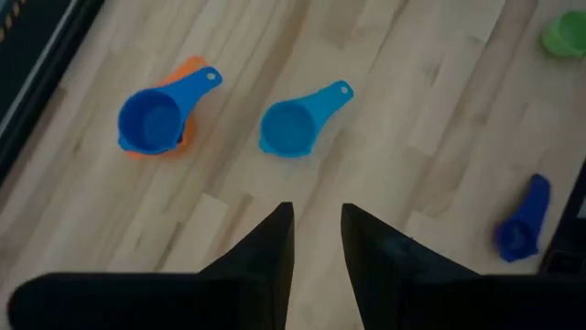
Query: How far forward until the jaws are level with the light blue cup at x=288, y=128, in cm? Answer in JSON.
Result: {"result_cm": 28.3}
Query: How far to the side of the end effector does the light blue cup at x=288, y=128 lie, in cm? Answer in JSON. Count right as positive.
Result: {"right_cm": -1.9}
